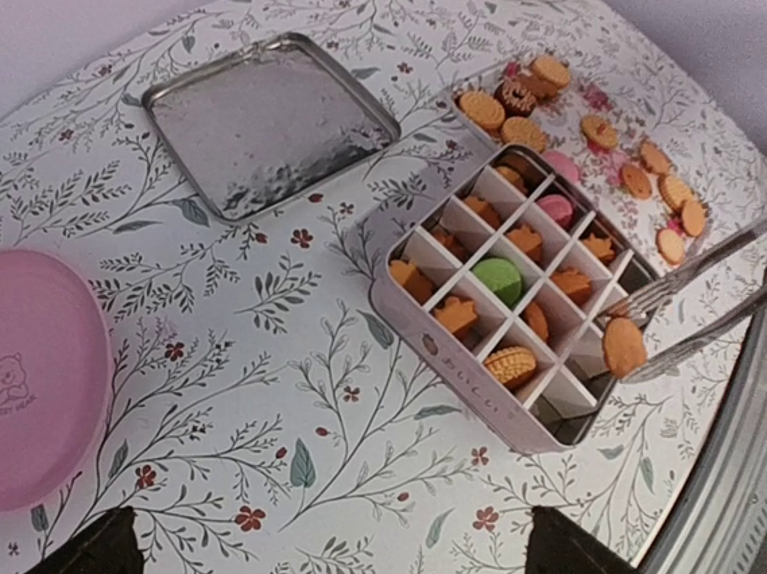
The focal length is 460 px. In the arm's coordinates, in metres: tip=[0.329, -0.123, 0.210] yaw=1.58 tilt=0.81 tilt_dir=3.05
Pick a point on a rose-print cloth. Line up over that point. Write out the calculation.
Rose-print cloth: at (318, 492)
Spot straight below the gripper: (302, 495)
Gap right in the picture ≈ 0.011 m
Gap up in the picture ≈ 0.003 m
Picture right, in the arm's axes = (cos(yaw), sin(yaw)) = (cos(1.58), sin(1.58)) = (-0.009, 1.000)
Picture up, in the arm's axes = (-sin(yaw), cos(yaw)) = (-1.000, -0.009)
Move = gap right * picture right + gap up * picture up = 0.011 * (-0.009, 1.000) + 0.003 * (-1.000, -0.009) = (-0.003, 0.011) m
Target = tip + move = (0.329, -0.123) + (-0.003, 0.011) = (0.326, -0.112) m
Distance to move = sqrt((-0.003)^2 + 0.011^2) = 0.011 m
Lined up before the move (within 0.02 m)? 0.011 < 0.02, so yes
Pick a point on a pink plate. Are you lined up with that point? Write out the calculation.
Pink plate: at (7, 361)
Spot straight below the gripper: (302, 495)
Gap right in the picture ≈ -0.227 m
Gap up in the picture ≈ 0.080 m
Picture right, in the arm's axes = (cos(yaw), sin(yaw)) = (cos(1.58), sin(1.58)) = (-0.009, 1.000)
Picture up, in the arm's axes = (-sin(yaw), cos(yaw)) = (-1.000, -0.009)
Move = gap right * picture right + gap up * picture up = -0.227 * (-0.009, 1.000) + 0.080 * (-1.000, -0.009) = (-0.078, -0.228) m
Target = tip + move = (0.329, -0.123) + (-0.078, -0.228) = (0.251, -0.351) m
Distance to move = sqrt((-0.078)^2 + (-0.228)^2) = 0.241 m
Lined up (within 0.02 m)? 0.241 >= 0.02, so no
